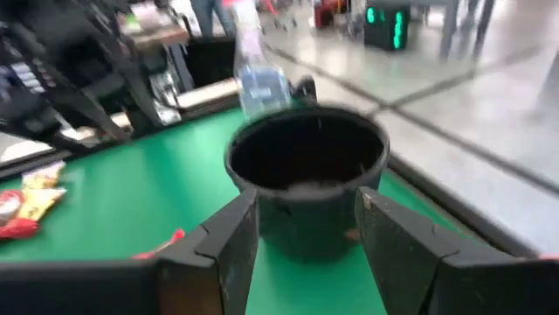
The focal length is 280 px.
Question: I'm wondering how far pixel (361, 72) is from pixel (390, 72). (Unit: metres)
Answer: 0.287

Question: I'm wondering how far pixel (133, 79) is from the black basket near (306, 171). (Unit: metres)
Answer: 0.256

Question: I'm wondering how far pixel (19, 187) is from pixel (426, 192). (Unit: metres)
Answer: 0.731

